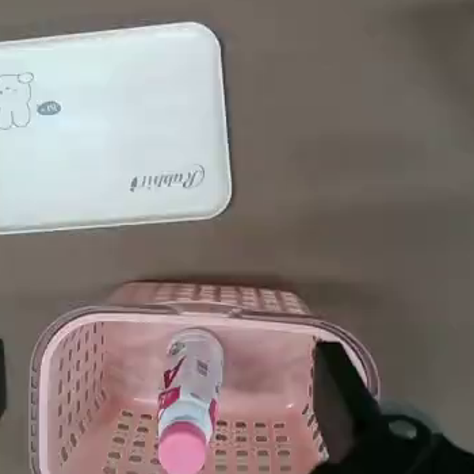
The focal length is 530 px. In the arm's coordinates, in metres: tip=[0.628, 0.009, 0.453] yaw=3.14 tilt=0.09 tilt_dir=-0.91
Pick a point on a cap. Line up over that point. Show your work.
Cap: at (180, 444)
Where the gripper would land: (211, 199)
Error right in the picture ≈ -0.019 m
Error up in the picture ≈ -0.178 m
Picture right, in the arm's axes = (cos(yaw), sin(yaw)) = (cos(3.14), sin(3.14)) = (-1.000, 0.002)
Picture up, in the arm's axes = (-sin(yaw), cos(yaw)) = (-0.002, -1.000)
Move = error right * picture right + error up * picture up = -0.019 * (-1.000, 0.002) + (-0.178) * (-0.002, -1.000) = (0.019, 0.178) m
Target = tip + move = (0.628, 0.009) + (0.019, 0.178) = (0.647, 0.187) m
Length of the move = sqrt(0.019^2 + 0.178^2) = 0.179 m
Lined up before moving (within 0.02 m)? 0.179 >= 0.02, so no
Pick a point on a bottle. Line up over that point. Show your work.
Bottle: at (190, 393)
Where the gripper would land: (211, 199)
Error right in the picture ≈ -0.015 m
Error up in the picture ≈ -0.158 m
Picture right, in the arm's axes = (cos(yaw), sin(yaw)) = (cos(3.14), sin(3.14)) = (-1.000, 0.002)
Picture up, in the arm's axes = (-sin(yaw), cos(yaw)) = (-0.002, -1.000)
Move = error right * picture right + error up * picture up = -0.015 * (-1.000, 0.002) + (-0.158) * (-0.002, -1.000) = (0.015, 0.158) m
Target = tip + move = (0.628, 0.009) + (0.015, 0.158) = (0.643, 0.167) m
Length of the move = sqrt(0.015^2 + 0.158^2) = 0.159 m
Lined up before moving (within 0.02 m)? 0.159 >= 0.02, so no
